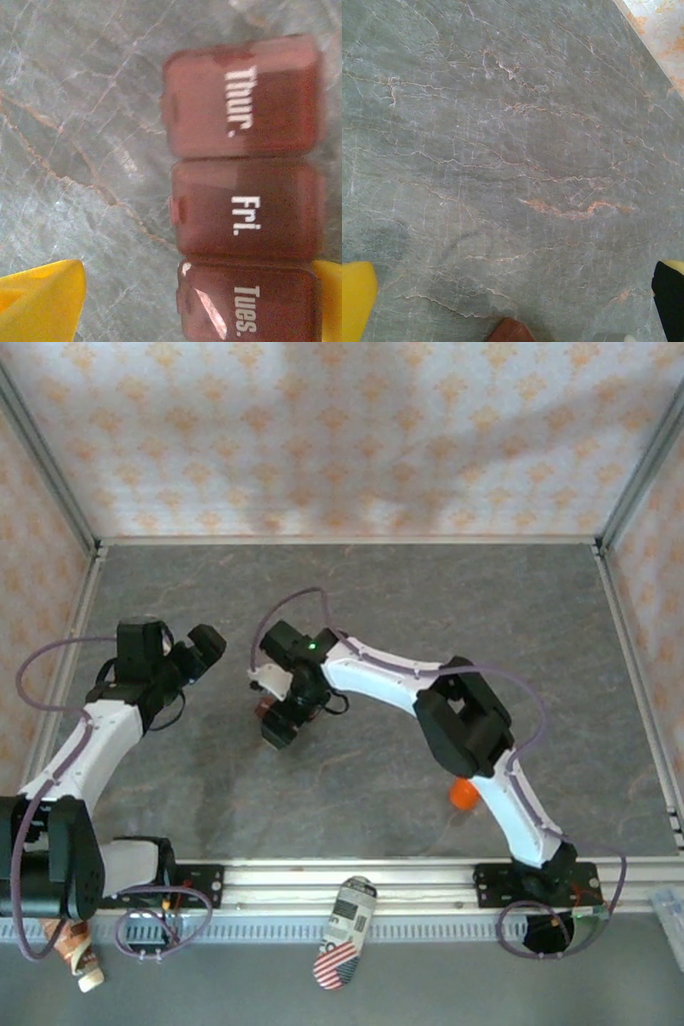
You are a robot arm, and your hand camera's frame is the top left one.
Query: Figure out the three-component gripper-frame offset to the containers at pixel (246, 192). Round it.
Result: 1 centimetre right, 4 centimetres up, 1 centimetre back
